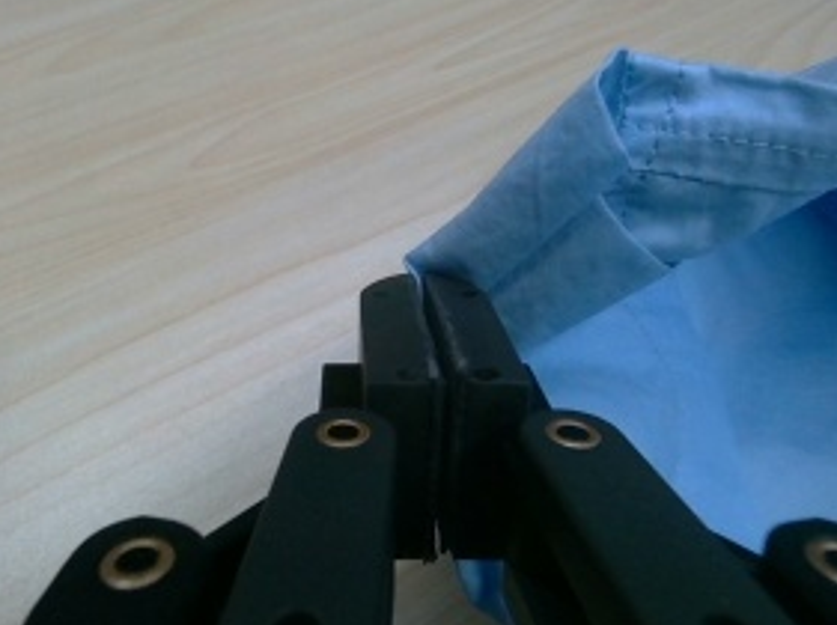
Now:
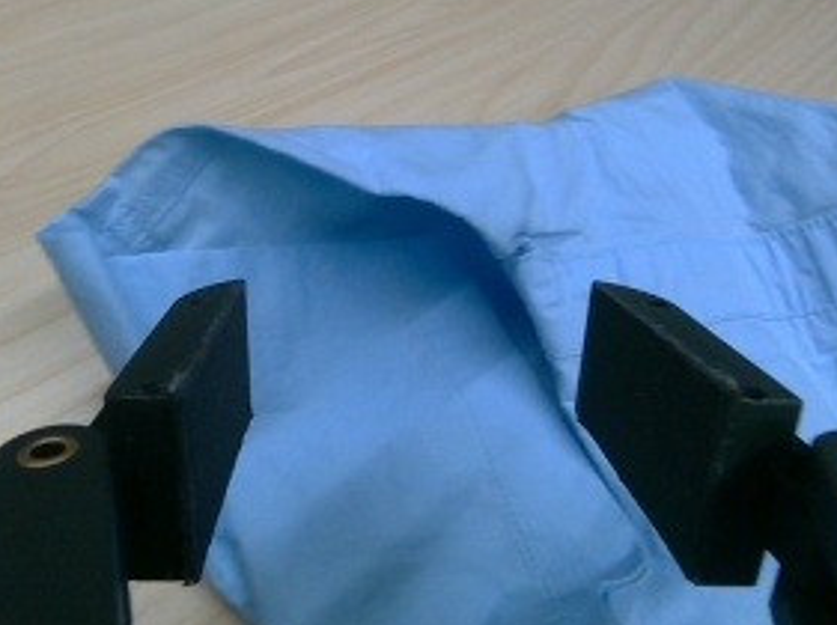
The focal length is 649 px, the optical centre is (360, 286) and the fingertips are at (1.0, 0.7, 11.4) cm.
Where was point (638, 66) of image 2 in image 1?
[811, 62]
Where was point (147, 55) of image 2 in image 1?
[320, 48]
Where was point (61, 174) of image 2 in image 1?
[249, 154]
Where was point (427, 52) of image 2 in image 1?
[588, 48]
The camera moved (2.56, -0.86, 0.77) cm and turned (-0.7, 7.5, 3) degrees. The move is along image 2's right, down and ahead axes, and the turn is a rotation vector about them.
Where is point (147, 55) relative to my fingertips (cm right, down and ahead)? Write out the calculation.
Same point in image 1: (320, 48)
Lens distortion: small
With the camera's turn undone = (320, 48) rotated by (0.7, -7.5, -3) degrees = (220, 39)
Parallax in x = 220 - 147 = 73 px
Pixels from centre = 220 - 360 = -140 px
Depth = (focal length × move right - pixels from centre × move ahead) / parallax = (649 × 2.56 - (-140) × 0.77) / 73 = (1661.44 - (-107.8)) / 73 = 1769.24 / 73 = 24.2 cm
Right of the camera = (x - centre x) × depth / focal length = (147 - 360) × 24.2 / 649 = -7.9 cm
Down from the camera = (y - centre y) × depth / focal length = (55 - 286) × 24.2 / 649 = -8.6 cm
Offset = (right, down, depth) - fingertips = (-7.9, -8.6, 24.2) - (1.0, 0.7, 11.4) = (-8.9, -9.3, 12.8) cm
Between the fingers? no
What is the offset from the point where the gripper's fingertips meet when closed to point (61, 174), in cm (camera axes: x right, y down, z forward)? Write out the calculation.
Same point in image 1: (249, 154)
Lens distortion: small
With the camera's turn undone = (249, 154) rotated by (0.7, -7.5, -3) degrees = (151, 150)
Parallax in x = 151 - 61 = 90 px
Pixels from centre = 151 - 360 = -209 px
Depth = (focal length × move right - pixels from centre × move ahead) / parallax = (649 × 2.56 - (-209) × 0.77) / 90 = (1661.44 - (-160.93)) / 90 = 1822.37 / 90 = 20.2 cm
Right of the camera = (x - centre x) × depth / focal length = (61 - 360) × 20.2 / 649 = -9.3 cm
Down from the camera = (y - centre y) × depth / focal length = (174 - 286) × 20.2 / 649 = -3.5 cm
Offset = (right, down, depth) - fingertips = (-9.3, -3.5, 20.2) - (1.0, 0.7, 11.4) = (-10.3, -4.2, 8.8) cm
Between the fingers? no
